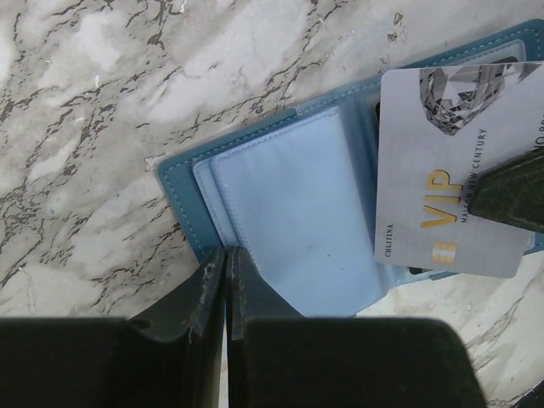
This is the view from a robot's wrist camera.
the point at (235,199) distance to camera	0.143 meters
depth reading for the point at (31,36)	0.111 meters
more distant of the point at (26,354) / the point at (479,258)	the point at (479,258)
